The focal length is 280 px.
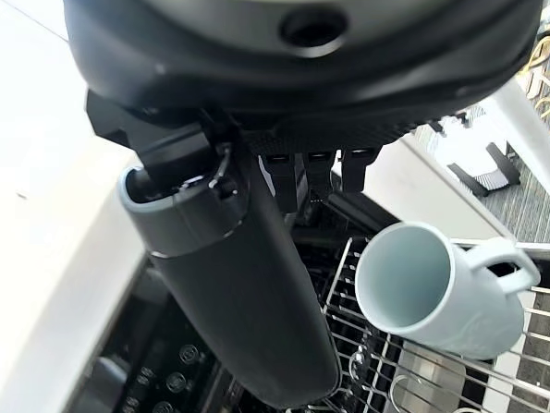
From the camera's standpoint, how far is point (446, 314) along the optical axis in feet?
0.55

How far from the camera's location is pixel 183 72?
4.6cm

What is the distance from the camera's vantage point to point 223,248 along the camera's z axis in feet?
0.20

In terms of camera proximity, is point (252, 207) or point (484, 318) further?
point (484, 318)

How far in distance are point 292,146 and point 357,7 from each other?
3.5 centimetres

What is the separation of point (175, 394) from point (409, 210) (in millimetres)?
325

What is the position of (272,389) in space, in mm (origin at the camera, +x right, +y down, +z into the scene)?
(-1, 56, 83)

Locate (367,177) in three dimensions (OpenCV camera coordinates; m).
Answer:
(0.110, -0.034, 0.329)

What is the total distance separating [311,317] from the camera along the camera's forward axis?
7.8 cm

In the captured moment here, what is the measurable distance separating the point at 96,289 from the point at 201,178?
0.520ft

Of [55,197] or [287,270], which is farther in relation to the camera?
[55,197]

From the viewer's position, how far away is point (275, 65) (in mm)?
46

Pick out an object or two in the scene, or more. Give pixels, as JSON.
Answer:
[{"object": "mug", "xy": [437, 299]}]

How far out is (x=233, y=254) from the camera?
0.208 feet

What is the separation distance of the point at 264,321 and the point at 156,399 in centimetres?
20.8

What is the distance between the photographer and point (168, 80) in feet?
0.16

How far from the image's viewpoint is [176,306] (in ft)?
0.73
